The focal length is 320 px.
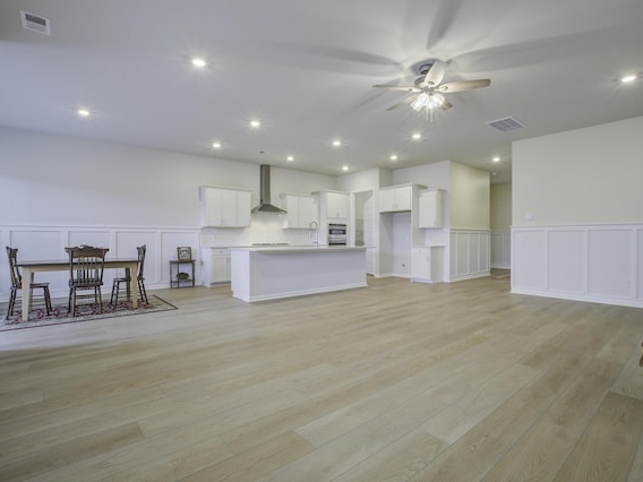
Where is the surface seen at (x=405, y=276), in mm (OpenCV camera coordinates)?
(2285, 961, 8475)

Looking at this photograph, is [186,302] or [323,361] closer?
[323,361]

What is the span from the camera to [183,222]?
7185 mm

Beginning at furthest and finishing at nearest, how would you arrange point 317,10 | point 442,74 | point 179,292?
point 179,292
point 442,74
point 317,10

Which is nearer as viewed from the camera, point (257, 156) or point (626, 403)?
point (626, 403)

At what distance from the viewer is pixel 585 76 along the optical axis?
3.58 meters

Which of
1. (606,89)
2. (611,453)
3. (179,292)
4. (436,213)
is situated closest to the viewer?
(611,453)

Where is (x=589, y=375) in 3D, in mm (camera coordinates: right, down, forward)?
(2052, 1027, 2364)

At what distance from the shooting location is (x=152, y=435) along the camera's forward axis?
1703 millimetres

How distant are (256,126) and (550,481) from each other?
5471 mm

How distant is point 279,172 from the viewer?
8569 millimetres

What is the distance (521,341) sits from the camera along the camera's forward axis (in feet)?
10.2

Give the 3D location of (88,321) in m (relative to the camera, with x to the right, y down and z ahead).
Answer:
(-2.90, 1.01, 4.05)

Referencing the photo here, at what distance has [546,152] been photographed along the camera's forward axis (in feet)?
18.3

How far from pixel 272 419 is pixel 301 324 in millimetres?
1988

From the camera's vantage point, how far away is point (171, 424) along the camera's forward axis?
180 cm

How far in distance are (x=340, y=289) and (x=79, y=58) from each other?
5.00m

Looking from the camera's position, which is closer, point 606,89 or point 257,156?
point 606,89

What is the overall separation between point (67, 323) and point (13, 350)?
998 mm

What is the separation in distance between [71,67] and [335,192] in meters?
6.21

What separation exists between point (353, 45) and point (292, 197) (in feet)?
18.0

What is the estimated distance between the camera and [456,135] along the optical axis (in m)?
5.71

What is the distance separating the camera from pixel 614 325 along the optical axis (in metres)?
3.68
